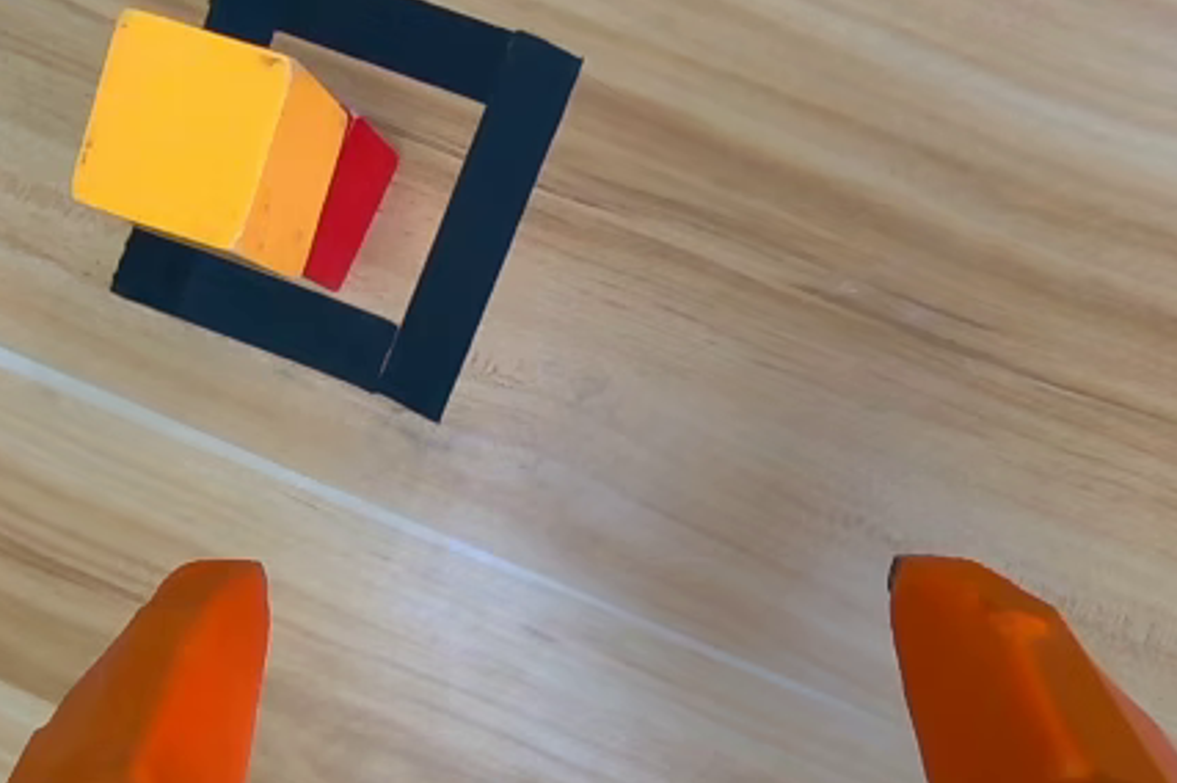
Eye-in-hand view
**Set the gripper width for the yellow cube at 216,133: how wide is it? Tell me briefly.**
The true width of the yellow cube at 216,133 is 50 millimeters.

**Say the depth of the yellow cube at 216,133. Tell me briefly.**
From where the picture was taken, the yellow cube at 216,133 is about 215 millimeters away.

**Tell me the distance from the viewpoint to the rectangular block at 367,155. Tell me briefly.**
In this image, the depth of the rectangular block at 367,155 is roughly 265 millimeters.

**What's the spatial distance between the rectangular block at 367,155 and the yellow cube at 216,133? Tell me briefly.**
distance from the rectangular block at 367,155 to the yellow cube at 216,133 is roughly 57 millimeters

